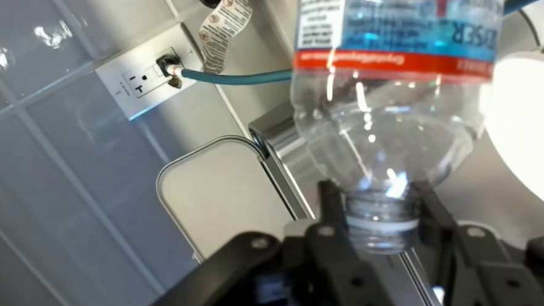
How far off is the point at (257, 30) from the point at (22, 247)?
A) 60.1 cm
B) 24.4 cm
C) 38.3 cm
C)
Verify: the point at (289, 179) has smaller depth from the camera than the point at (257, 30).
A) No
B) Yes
B)
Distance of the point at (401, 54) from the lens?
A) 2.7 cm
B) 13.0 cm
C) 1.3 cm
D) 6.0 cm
B)
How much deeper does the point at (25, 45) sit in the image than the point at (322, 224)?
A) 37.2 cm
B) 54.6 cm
A)
